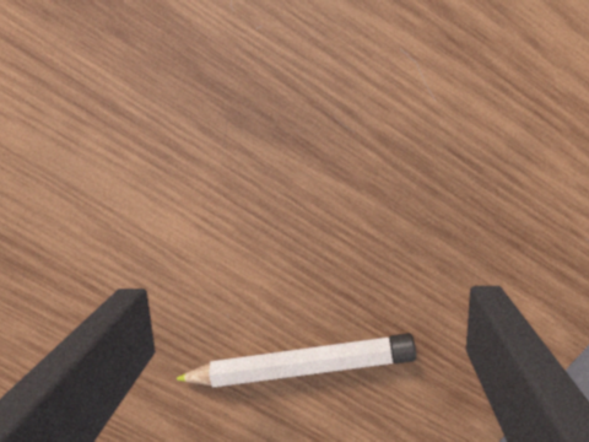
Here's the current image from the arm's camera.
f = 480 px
the surface at (257, 220) ↔ the pencil at (306, 361) distance (inches): 2
sensor-to-pencil at (306, 361) distance (inches): 7
distance the surface at (328, 102) to the surface at (393, 403) (inches): 5
camera-to-surface at (384, 283) distance (inches): 7
larger camera distance the surface at (393, 403) or the surface at (328, 102): surface at (393, 403)
